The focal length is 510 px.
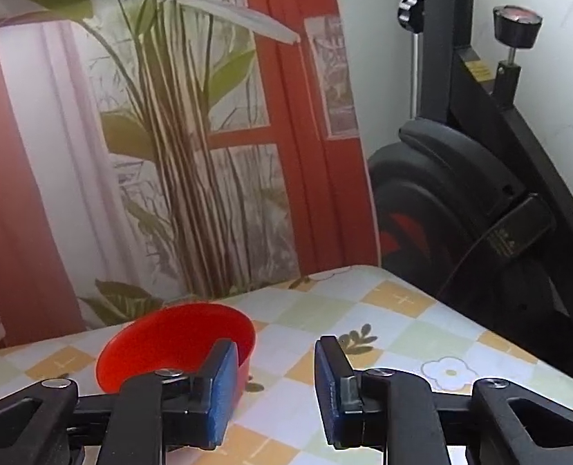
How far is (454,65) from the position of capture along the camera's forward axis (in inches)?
23.22

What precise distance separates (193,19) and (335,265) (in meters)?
0.356

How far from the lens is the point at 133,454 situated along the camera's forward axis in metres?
0.067

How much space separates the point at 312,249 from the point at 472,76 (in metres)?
0.296

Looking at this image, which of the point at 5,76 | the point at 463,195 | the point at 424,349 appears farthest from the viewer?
the point at 463,195

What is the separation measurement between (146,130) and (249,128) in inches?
4.70

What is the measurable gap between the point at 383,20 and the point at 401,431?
38.94 inches

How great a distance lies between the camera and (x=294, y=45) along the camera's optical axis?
57.9 cm

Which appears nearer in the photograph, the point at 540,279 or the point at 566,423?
the point at 566,423

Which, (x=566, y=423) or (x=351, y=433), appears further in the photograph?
(x=351, y=433)

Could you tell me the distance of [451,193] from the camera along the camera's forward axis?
2.133 ft

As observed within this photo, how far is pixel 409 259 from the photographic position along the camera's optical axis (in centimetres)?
79.4

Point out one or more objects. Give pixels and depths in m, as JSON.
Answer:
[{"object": "red bowl", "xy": [174, 347], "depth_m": 0.388}]

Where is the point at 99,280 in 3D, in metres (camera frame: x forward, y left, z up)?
(0.618, 0.234, -0.060)

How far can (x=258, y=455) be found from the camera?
31.7 cm

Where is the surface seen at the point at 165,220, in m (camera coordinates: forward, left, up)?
(0.613, 0.146, 0.015)

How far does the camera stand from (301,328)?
443 mm

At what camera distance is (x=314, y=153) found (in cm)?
62.4
